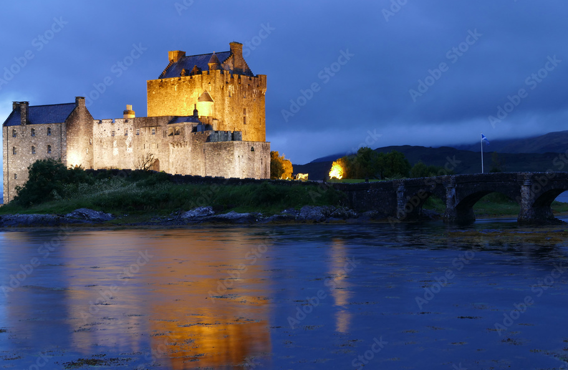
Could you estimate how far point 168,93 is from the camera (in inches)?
3020

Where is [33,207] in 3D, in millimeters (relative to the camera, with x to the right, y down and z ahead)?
(-22935, 2059, 59121)

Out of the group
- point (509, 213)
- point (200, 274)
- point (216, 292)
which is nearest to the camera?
point (216, 292)

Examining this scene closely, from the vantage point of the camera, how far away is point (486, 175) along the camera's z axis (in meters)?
48.4

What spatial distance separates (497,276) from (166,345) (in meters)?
12.2

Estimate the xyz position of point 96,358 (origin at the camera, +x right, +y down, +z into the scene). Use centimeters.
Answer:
(-296, 274, 1023)

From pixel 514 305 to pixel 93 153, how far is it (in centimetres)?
6295

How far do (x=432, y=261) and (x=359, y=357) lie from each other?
15.1 meters

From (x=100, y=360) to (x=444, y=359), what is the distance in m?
5.37

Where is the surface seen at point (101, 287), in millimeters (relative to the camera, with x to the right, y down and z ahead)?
(-5243, 2952, 18544)

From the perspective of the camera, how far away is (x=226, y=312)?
14.2m

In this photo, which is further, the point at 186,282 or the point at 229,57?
the point at 229,57

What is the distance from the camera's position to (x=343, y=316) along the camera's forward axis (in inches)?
540

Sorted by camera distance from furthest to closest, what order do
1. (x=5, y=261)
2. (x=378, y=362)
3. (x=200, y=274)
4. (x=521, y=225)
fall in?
(x=521, y=225) → (x=5, y=261) → (x=200, y=274) → (x=378, y=362)

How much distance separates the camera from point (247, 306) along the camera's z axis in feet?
49.2

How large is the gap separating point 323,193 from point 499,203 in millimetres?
26086

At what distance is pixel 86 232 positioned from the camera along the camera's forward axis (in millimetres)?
46200

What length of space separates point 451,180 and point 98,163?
39628 millimetres

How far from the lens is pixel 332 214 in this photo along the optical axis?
54.6m

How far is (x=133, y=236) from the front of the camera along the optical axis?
134ft

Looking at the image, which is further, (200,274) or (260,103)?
(260,103)

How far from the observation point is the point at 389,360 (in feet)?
33.4

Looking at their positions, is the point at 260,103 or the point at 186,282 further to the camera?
the point at 260,103
